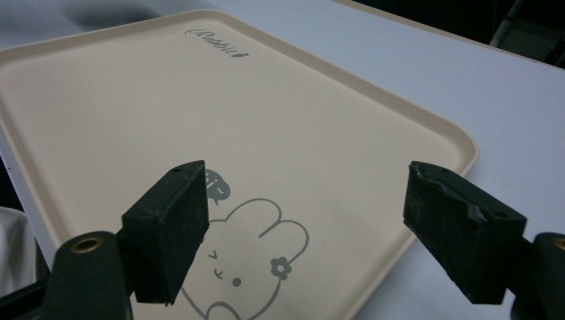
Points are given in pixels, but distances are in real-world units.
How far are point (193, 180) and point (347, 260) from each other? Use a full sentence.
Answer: The real-world distance between point (193, 180) and point (347, 260) is approximately 11 cm.
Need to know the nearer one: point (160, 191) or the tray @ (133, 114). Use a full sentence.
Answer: The nearer to the camera, of point (160, 191) and the tray @ (133, 114), is point (160, 191).
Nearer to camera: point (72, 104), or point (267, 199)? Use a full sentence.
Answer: Of point (72, 104) and point (267, 199), the camera is closer to point (267, 199).
